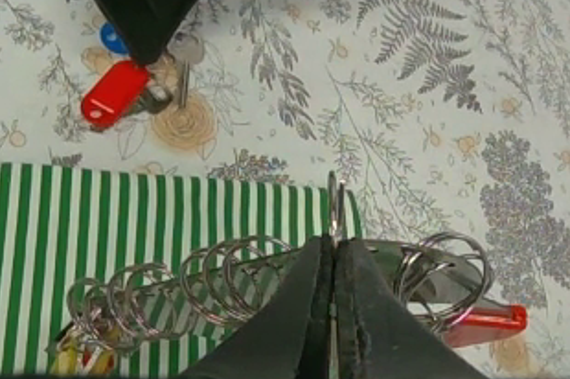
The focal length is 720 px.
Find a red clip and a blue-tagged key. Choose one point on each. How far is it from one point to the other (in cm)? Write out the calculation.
Red clip: at (107, 102), depth ≈ 39.2 cm
Blue-tagged key: at (111, 41), depth ≈ 41.5 cm
Gap across the image ≈ 3.7 cm
Depth gap = 41.5 - 39.2 = 2.3 cm
Straight-line distance = sqrt(gap across the image^2 + depth gap^2) = sqrt(3.7^2 + 2.3^2) = 4.4 cm
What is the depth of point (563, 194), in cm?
53.6
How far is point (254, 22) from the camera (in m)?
0.469
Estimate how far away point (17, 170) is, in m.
0.362
